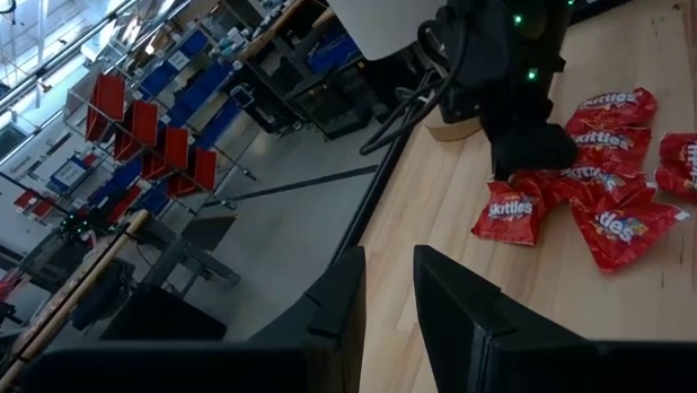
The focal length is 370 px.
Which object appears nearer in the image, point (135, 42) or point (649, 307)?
point (649, 307)

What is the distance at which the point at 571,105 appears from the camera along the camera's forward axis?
1.493 ft

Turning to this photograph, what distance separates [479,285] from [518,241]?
0.332m

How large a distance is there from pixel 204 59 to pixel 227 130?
93.2cm

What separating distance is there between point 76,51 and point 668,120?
6.148m

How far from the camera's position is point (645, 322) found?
0.263m

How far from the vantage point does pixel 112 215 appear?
274.4cm

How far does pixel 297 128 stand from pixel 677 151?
13.462ft

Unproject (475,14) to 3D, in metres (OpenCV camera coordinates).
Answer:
(0.096, -0.137, 0.274)

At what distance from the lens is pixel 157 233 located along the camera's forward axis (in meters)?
2.509

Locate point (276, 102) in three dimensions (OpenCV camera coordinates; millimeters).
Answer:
(-793, -1042, 4056)

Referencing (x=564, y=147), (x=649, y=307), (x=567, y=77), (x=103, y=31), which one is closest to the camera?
(x=649, y=307)

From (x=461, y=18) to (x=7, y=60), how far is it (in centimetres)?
609.7

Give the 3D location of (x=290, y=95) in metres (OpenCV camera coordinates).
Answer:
(-0.526, -0.913, 3.316)

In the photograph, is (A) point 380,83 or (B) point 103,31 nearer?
(A) point 380,83

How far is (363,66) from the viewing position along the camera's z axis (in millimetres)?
2632

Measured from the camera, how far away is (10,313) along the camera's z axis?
103.23 inches

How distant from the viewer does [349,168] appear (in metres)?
2.766

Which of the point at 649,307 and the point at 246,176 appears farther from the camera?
the point at 246,176

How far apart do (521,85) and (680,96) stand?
6.81 inches

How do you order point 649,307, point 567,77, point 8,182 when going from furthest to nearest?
point 8,182 → point 567,77 → point 649,307

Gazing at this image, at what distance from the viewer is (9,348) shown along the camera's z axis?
2.222 m

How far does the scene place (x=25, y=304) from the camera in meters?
3.270
